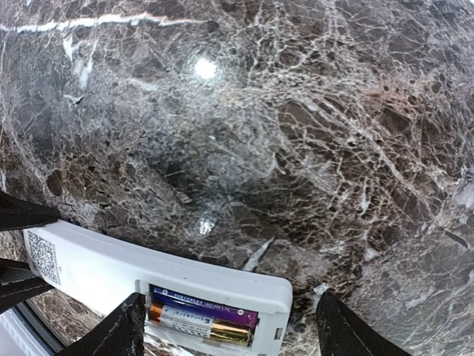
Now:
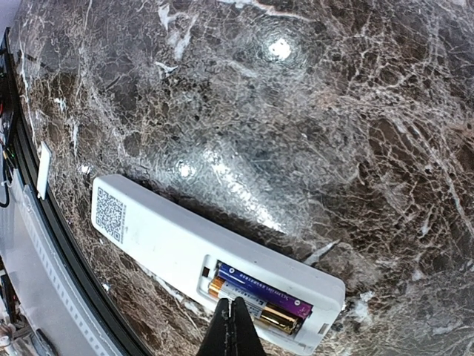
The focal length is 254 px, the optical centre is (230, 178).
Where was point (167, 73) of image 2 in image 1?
[75, 103]
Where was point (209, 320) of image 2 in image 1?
[169, 350]
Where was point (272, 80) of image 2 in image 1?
[172, 89]
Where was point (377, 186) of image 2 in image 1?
[299, 172]
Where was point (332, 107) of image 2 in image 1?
[235, 102]
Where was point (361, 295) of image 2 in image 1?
[315, 289]
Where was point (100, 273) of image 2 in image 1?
[56, 323]
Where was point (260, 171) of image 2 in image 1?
[175, 184]
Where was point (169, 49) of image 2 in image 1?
[75, 79]
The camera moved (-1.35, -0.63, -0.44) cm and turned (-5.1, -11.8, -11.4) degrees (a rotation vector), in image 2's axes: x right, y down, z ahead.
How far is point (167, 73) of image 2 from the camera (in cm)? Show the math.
Match in image 1: (75, 103)
Lens distortion: too large to triangulate
Estimated depth ≈ 13.1 cm
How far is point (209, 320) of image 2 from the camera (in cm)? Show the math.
Match in image 1: (169, 350)
Lens distortion: too large to triangulate
Estimated depth ≈ 13.8 cm
